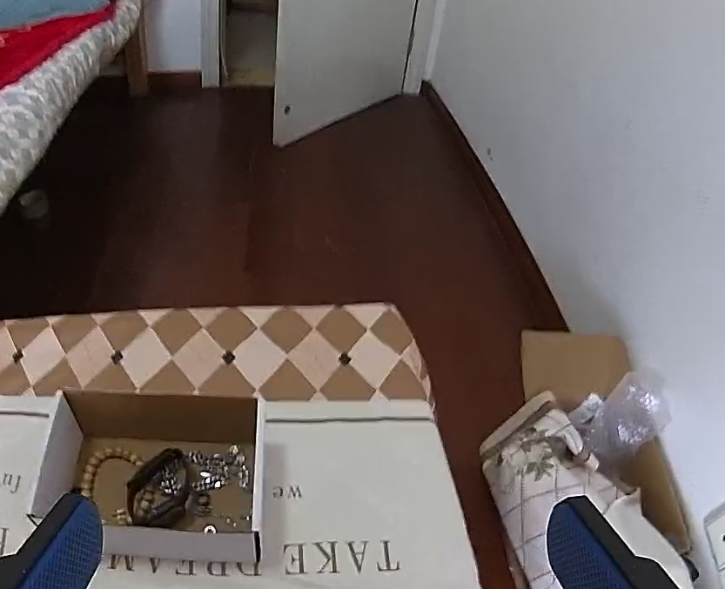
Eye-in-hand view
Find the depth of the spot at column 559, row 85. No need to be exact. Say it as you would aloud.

One thousand two hundred ten millimetres

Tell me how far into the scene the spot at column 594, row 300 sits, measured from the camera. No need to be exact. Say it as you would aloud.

One thousand ninety-six millimetres

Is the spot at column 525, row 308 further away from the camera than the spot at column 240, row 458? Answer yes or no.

Yes

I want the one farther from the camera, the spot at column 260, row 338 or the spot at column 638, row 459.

The spot at column 638, row 459

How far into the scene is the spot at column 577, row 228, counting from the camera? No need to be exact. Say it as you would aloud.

One thousand one hundred seventy millimetres

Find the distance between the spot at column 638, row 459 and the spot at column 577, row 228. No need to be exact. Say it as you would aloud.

Five hundred forty-nine millimetres

